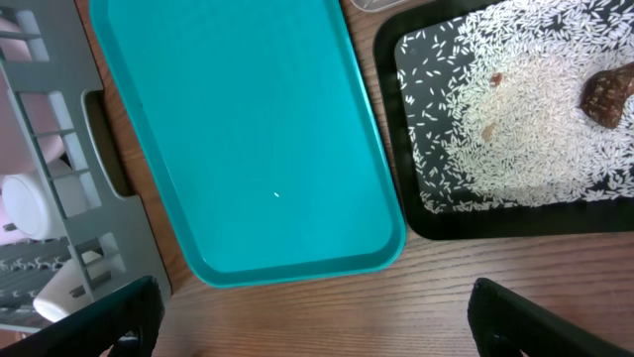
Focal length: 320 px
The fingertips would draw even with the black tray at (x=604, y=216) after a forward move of 143 millimetres.
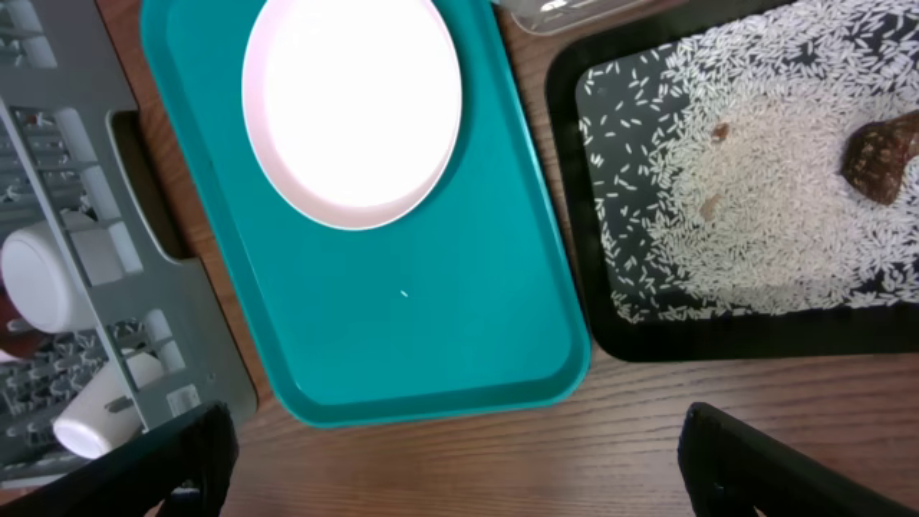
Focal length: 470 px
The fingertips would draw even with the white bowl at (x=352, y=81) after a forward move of 294 millimetres.
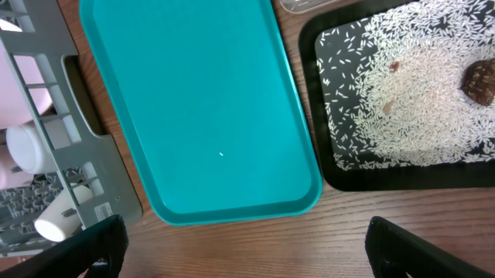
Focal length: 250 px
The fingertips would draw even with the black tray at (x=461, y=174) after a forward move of 145 millimetres.
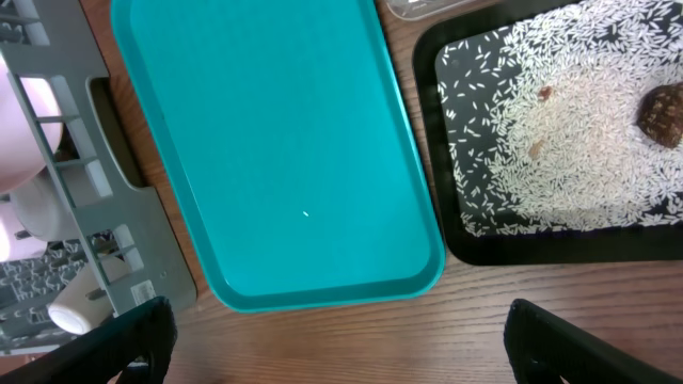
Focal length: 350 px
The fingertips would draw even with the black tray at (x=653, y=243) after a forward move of 140 millimetres.
